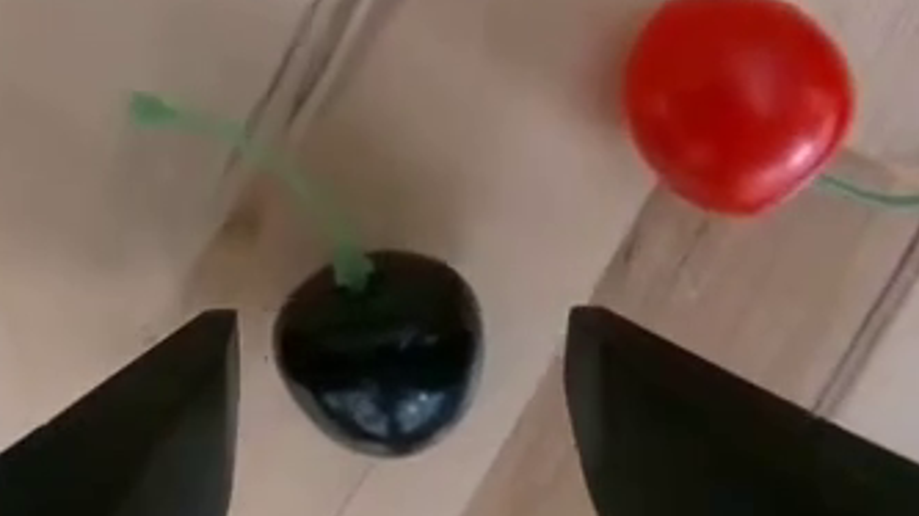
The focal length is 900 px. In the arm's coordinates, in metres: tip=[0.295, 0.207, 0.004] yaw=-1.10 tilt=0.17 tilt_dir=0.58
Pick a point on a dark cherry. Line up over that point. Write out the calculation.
Dark cherry: pixel (373, 349)
Where the gripper would land: (415, 343)
Error right in the image ≈ -0.005 m
Error up in the image ≈ 0.001 m
Image right, in the arm's axes = (cos(yaw), sin(yaw)) = (cos(-1.10), sin(-1.10)) = (0.454, -0.891)
Image up, in the arm's axes = (-sin(yaw), cos(yaw)) = (0.891, 0.454)
Move = error right × image right + error up × image up = -0.005 × (0.454, -0.891) + 0.001 × (0.891, 0.454) = (-0.001, 0.005) m
Target = tip + move = (0.295, 0.207) + (-0.001, 0.005) = (0.294, 0.212) m
Distance to move = √((-0.001)² + 0.005²) = 0.005 m
Lined up before moving (within 0.02 m)? 0.005 < 0.02, so yes
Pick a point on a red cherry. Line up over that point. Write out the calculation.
Red cherry: pixel (740, 97)
Where the gripper would land: (415, 343)
Error right in the image ≈ 0.033 m
Error up in the image ≈ 0.030 m
Image right, in the arm's axes = (cos(yaw), sin(yaw)) = (cos(-1.10), sin(-1.10)) = (0.454, -0.891)
Image up, in the arm's axes = (-sin(yaw), cos(yaw)) = (0.891, 0.454)
Move = error right × image right + error up × image up = 0.033 × (0.454, -0.891) + 0.030 × (0.891, 0.454) = (0.042, -0.016) m
Target = tip + move = (0.295, 0.207) + (0.042, -0.016) = (0.337, 0.191) m
Distance to move = √(0.042² + (-0.016)²) = 0.045 m
Lined up before moving (within 0.02 m)? 0.045 ≥ 0.02, so no
